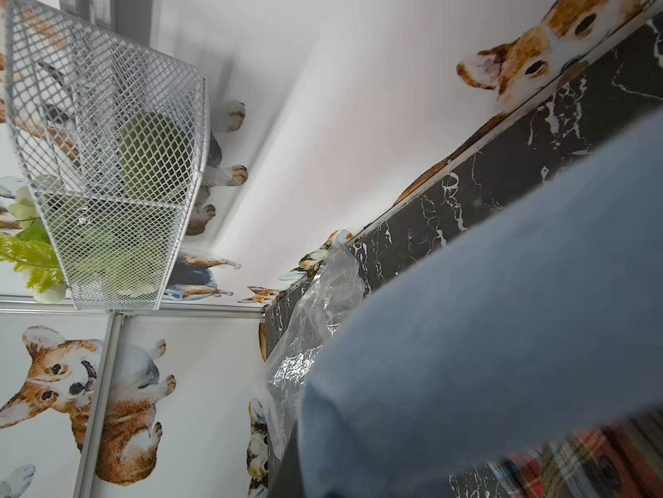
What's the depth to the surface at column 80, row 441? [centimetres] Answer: 64.5 centimeters.
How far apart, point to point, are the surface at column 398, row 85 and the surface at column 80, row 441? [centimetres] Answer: 94.5 centimeters.
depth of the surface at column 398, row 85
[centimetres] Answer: 31.9 centimeters.
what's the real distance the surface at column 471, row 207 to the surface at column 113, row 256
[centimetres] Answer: 44.5 centimeters.
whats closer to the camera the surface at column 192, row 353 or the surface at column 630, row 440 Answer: The surface at column 630, row 440.
